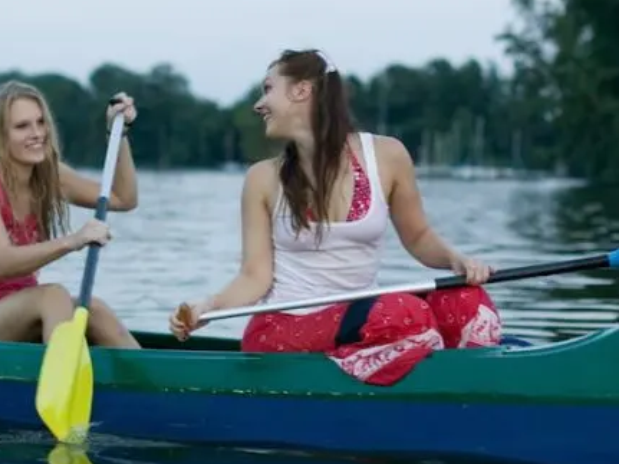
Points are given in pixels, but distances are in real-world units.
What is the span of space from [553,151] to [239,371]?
2629 inches

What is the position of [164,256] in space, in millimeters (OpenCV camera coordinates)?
(-1540, 259, 16832)

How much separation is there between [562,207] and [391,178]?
93.5 feet

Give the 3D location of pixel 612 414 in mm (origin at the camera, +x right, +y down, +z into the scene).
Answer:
(962, 579, 5121)

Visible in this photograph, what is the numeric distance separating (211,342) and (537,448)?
7.47 feet

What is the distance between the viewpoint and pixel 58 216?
642cm

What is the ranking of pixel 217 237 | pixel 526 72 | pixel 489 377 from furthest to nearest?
pixel 526 72, pixel 217 237, pixel 489 377

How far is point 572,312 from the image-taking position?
10468 mm

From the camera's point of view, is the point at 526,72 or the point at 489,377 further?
the point at 526,72

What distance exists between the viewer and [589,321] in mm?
9890

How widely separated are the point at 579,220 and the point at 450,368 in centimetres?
2048

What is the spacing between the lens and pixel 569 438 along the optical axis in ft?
17.1

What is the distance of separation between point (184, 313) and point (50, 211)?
3.89ft

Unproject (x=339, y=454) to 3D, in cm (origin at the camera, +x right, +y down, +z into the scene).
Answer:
(10, 76, 547)

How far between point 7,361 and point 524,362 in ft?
6.62

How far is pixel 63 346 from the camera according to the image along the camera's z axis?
5687 mm

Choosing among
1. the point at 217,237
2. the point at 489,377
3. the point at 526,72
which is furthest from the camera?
the point at 526,72

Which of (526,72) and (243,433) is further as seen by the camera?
(526,72)

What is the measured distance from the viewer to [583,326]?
956 centimetres

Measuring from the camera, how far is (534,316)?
1020 cm

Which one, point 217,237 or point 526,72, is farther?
point 526,72

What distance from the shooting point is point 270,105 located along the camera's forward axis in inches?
213

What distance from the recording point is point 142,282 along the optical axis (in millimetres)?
13260
